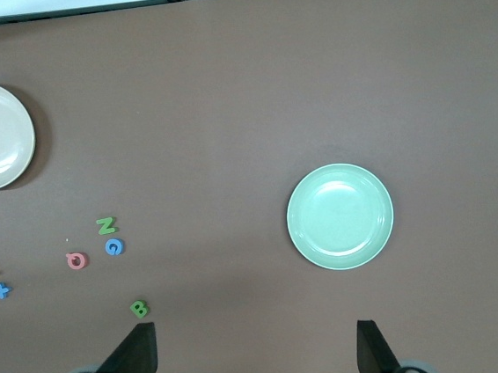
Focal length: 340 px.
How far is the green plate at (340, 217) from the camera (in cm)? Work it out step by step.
True size: about 20.1 cm
Edge pixels: (286, 216), (393, 216)
Size in the image = 393 - 286 = 107 px
Distance = focal length * true size / size in the image = 340 * 20.1 / 107 = 63.9 cm
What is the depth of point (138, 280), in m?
0.654
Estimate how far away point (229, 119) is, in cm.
63.9
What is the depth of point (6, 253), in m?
0.649
